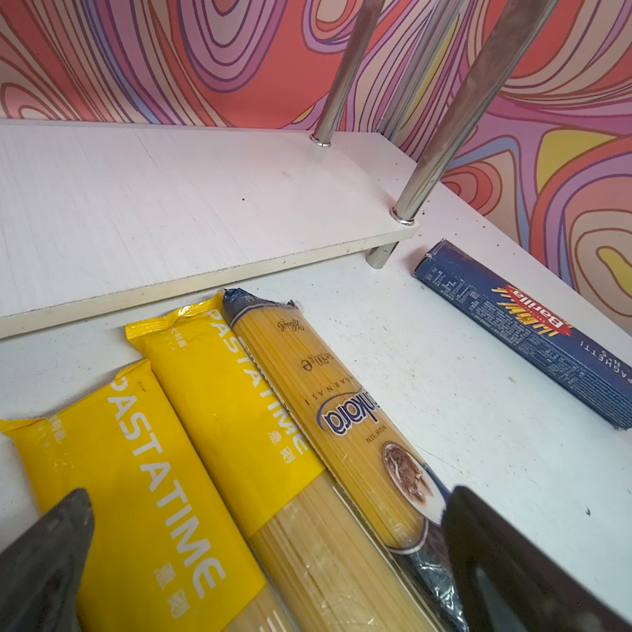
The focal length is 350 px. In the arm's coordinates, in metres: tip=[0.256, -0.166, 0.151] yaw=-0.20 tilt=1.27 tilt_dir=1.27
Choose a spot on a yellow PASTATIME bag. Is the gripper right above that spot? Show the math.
Yellow PASTATIME bag: at (254, 448)
Spot straight below the gripper: (194, 595)
Offset right in the image ~ 0.028 m
Offset up in the image ~ 0.072 m
Image right, in the arm's axes = (cos(yaw), sin(yaw)) = (cos(-0.20), sin(-0.20)) = (0.980, -0.199)
Image up, in the arm's axes = (-sin(yaw), cos(yaw)) = (0.199, 0.980)
Move = offset right * image right + offset up * image up = 0.028 * (0.980, -0.199) + 0.072 * (0.199, 0.980) = (0.042, 0.065) m
Goal = tip + move = (0.256, -0.166) + (0.042, 0.065) = (0.298, -0.101) m
Distance to move = sqrt(0.042**2 + 0.065**2) = 0.077 m
Lined up (within 0.02 m)? 0.077 >= 0.02, so no
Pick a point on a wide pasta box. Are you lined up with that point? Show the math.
Wide pasta box: at (559, 349)
Spot straight below the gripper: (194, 595)
Offset right in the image ~ 0.374 m
Offset up in the image ~ 0.215 m
Image right, in the arm's axes = (cos(yaw), sin(yaw)) = (cos(-0.20), sin(-0.20)) = (0.980, -0.199)
Image up, in the arm's axes = (-sin(yaw), cos(yaw)) = (0.199, 0.980)
Move = offset right * image right + offset up * image up = 0.374 * (0.980, -0.199) + 0.215 * (0.199, 0.980) = (0.409, 0.136) m
Goal = tip + move = (0.256, -0.166) + (0.409, 0.136) = (0.665, -0.030) m
Distance to move = sqrt(0.409**2 + 0.136**2) = 0.431 m
Lined up (within 0.02 m)? 0.431 >= 0.02, so no
